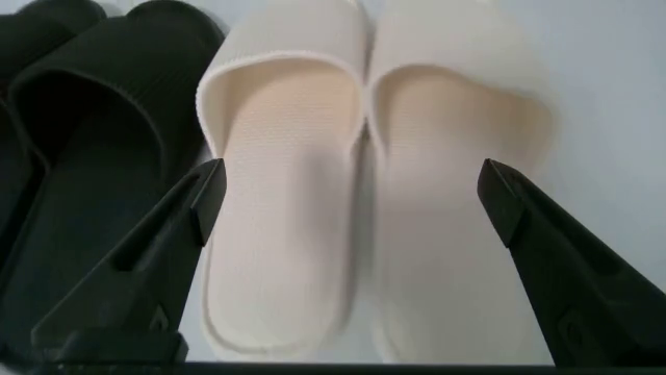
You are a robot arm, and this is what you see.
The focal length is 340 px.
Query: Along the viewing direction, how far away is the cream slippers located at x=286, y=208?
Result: About 0.201 metres from the camera.
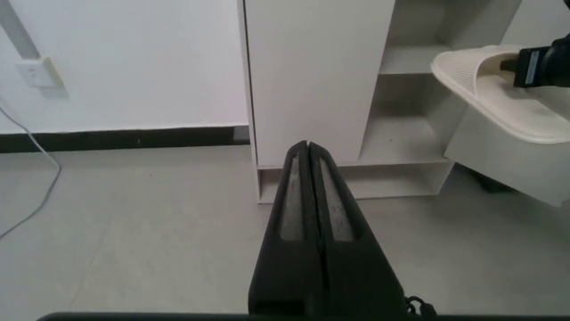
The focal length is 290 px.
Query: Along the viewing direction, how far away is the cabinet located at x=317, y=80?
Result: About 0.586 metres from the camera.
